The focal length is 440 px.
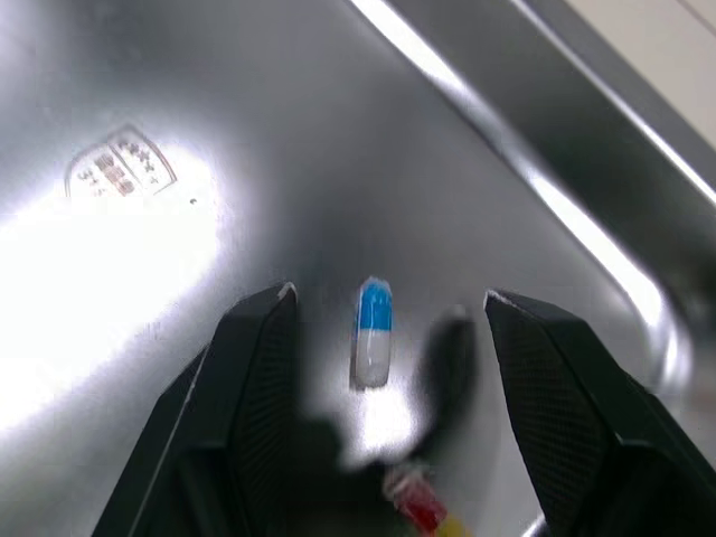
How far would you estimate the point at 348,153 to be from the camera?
0.12 m

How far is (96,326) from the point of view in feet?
0.33

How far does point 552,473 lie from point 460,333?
4.6 centimetres

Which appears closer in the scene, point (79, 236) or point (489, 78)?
point (79, 236)

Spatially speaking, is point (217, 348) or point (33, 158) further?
point (33, 158)

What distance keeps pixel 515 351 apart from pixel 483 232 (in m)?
0.04

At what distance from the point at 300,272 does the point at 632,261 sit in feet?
0.32

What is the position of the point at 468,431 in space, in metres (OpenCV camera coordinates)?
(0.028, 0.040, 0.109)

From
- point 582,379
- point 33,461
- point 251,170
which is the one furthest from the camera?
point 251,170

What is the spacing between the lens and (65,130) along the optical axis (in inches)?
4.36

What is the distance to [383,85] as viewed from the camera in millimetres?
131

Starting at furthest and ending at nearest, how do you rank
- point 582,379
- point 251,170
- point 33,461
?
point 251,170 > point 33,461 > point 582,379

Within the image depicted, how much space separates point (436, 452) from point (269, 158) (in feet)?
0.29

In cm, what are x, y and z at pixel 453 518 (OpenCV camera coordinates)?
(2.3, 5.8, 10.2)

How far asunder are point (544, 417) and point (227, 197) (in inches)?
3.50

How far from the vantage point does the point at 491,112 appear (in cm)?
13.2

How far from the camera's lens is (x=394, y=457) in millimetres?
105

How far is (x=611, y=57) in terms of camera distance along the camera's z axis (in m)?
0.11

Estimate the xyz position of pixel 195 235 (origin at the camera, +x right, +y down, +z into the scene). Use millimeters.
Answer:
(-41, -9, 110)

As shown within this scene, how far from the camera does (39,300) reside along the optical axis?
0.10 meters

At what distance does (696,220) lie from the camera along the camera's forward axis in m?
0.11

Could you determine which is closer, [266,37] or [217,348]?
[217,348]

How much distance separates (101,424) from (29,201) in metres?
0.06
